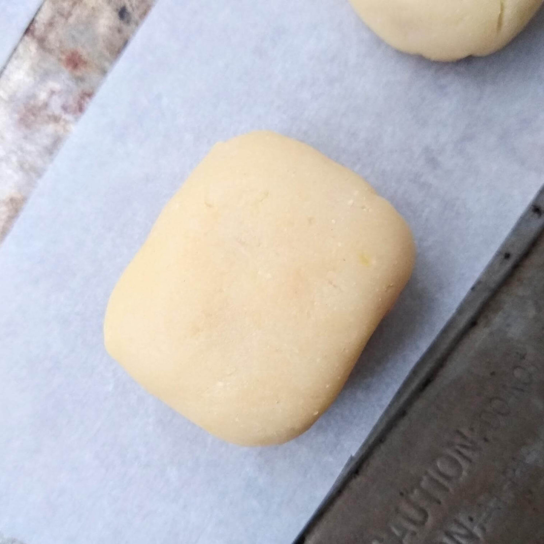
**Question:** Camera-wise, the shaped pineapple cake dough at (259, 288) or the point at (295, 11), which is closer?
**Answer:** shaped pineapple cake dough at (259, 288)

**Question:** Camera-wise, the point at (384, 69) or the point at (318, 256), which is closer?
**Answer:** point at (318, 256)

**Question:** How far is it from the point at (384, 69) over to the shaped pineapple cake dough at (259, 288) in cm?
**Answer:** 5.3

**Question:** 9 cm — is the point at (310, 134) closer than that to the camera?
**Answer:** No.

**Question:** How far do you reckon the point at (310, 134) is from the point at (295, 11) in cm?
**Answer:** 2.4

